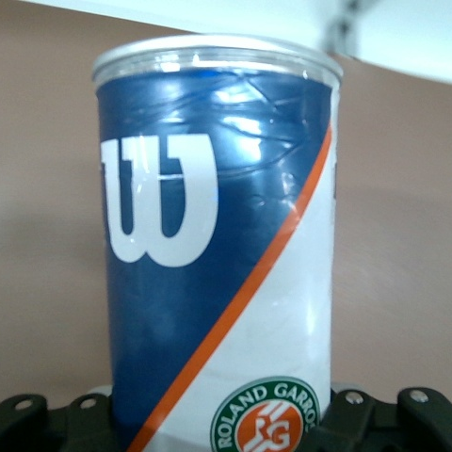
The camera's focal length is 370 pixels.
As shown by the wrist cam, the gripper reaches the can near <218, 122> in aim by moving up.
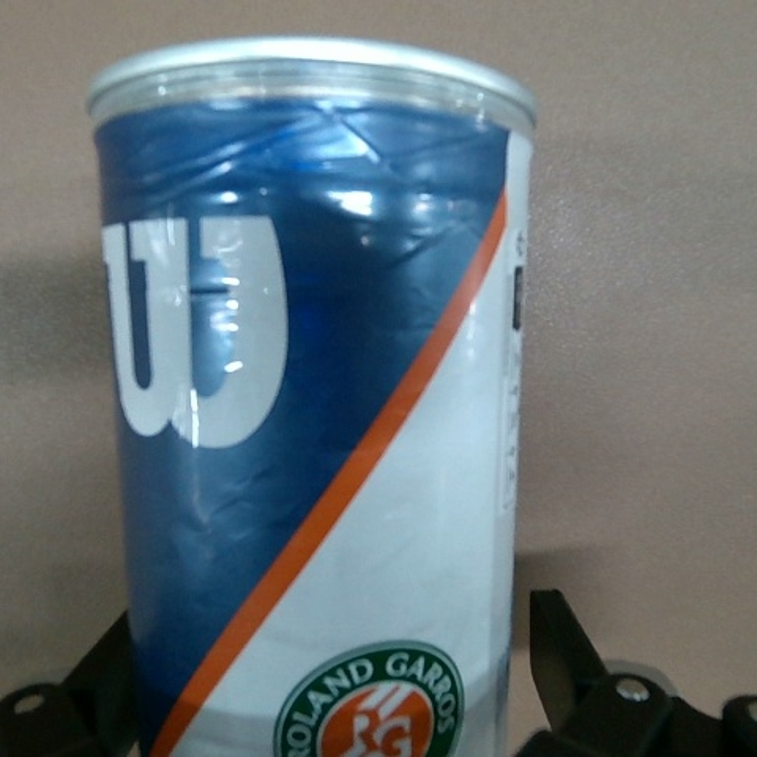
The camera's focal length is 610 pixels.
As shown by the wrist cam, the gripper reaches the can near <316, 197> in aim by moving up.
